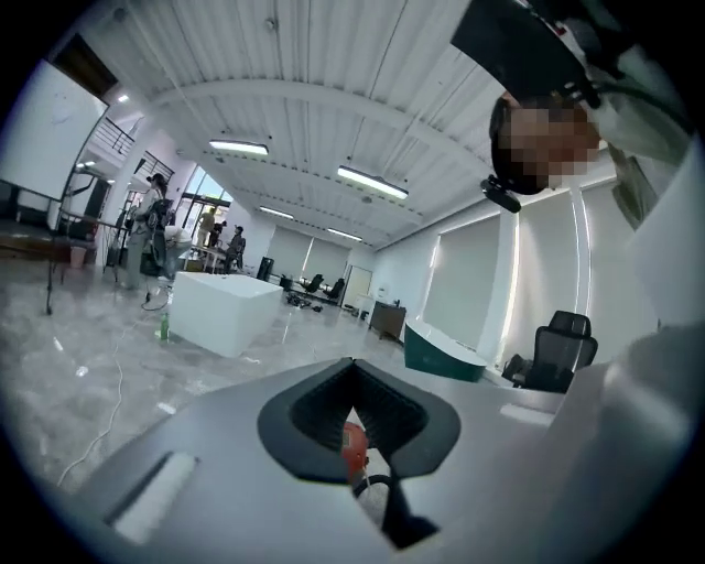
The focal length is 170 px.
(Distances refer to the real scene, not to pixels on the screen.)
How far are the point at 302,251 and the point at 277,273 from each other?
1139 millimetres

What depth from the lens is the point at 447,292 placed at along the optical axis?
274.2cm

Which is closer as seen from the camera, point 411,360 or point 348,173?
point 411,360

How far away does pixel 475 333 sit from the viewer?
198.9cm

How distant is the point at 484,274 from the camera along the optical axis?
2.086 m

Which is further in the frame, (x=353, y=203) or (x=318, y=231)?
(x=318, y=231)

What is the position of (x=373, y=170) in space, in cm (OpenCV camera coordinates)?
(39.1, -189.0, 254.2)

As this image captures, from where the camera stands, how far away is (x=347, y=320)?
451.1 centimetres

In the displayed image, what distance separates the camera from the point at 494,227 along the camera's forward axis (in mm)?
2025

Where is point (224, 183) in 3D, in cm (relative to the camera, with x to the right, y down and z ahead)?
(-356.3, -270.3, 358.2)

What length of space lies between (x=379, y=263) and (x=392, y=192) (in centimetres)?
326.8

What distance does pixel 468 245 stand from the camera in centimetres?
249.9

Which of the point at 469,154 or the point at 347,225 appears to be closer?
the point at 469,154

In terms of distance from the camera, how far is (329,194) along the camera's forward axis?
12.141 ft

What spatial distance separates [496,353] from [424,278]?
2089mm

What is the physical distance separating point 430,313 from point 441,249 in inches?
53.05

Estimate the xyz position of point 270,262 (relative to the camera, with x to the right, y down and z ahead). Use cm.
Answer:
(-265.9, -55.4, 512.0)

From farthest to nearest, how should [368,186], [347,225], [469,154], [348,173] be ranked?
[347,225], [368,186], [348,173], [469,154]

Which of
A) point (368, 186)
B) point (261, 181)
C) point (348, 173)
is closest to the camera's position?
point (348, 173)

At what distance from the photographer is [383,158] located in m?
2.209

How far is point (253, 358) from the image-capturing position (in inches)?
51.81

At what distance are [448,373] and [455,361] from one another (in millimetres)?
158

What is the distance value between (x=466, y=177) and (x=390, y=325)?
10.405 ft
